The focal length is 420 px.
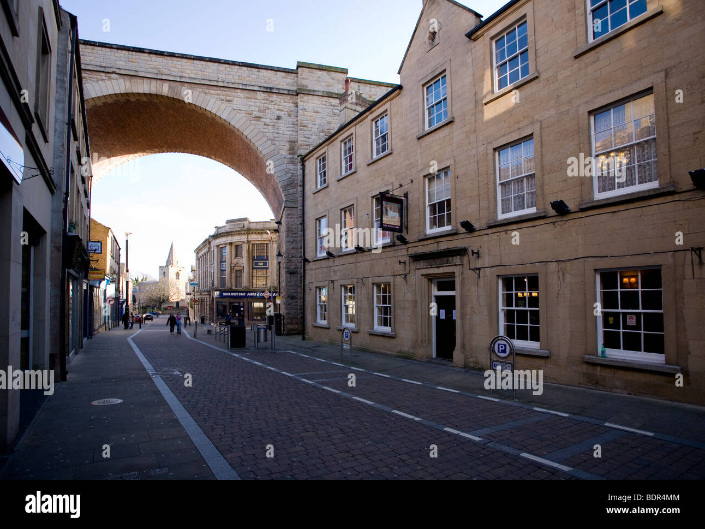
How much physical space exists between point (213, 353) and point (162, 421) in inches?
429

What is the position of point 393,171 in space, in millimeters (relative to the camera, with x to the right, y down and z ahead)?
(1499, -3417, 15531)

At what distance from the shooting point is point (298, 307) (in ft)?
86.0

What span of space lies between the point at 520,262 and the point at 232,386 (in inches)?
297

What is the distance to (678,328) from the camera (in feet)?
24.2

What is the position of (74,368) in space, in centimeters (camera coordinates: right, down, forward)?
(-848, 318, 1287)

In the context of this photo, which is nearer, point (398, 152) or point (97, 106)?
point (398, 152)

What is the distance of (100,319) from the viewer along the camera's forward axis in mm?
34502

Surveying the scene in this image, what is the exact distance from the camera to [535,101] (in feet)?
33.6

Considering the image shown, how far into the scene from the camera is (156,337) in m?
27.4

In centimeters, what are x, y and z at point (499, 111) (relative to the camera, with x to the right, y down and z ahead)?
(390, -407, 1123)

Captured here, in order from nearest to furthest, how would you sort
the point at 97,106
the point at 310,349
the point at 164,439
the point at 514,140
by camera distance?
the point at 164,439, the point at 514,140, the point at 310,349, the point at 97,106

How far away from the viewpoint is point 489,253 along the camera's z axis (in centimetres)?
1121

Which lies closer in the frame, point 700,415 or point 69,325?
point 700,415

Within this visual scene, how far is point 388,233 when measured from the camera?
1577cm

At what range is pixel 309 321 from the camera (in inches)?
870

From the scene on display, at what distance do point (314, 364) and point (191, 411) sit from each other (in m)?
6.61

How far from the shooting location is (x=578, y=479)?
4566mm

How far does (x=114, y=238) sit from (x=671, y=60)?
4951 cm

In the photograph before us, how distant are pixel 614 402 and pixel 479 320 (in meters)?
4.14

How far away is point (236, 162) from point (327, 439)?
3083 cm

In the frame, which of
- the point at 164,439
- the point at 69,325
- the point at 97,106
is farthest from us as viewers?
the point at 97,106

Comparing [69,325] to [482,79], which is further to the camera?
[69,325]
